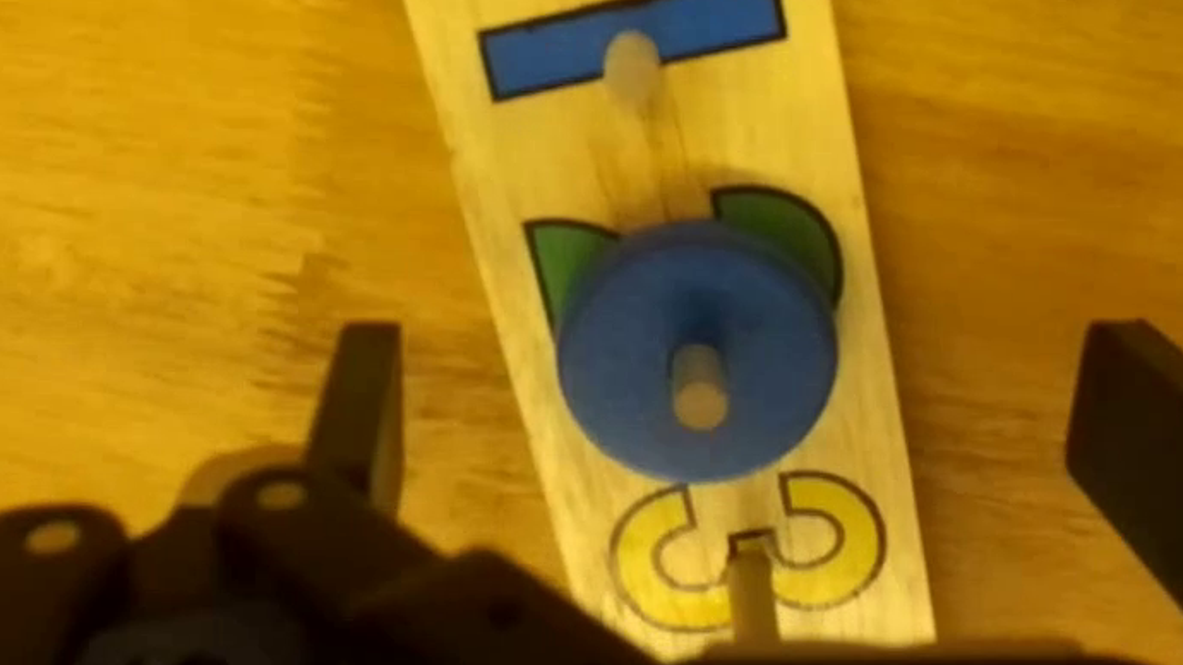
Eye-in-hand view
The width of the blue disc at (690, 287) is 39 millimetres.
